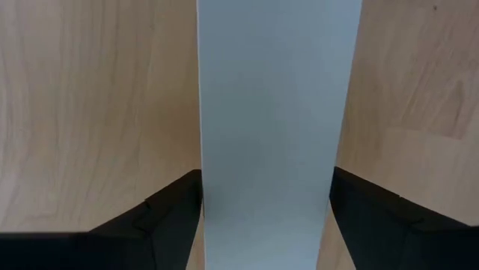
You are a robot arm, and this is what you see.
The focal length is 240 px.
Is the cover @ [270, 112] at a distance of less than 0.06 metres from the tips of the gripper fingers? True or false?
true
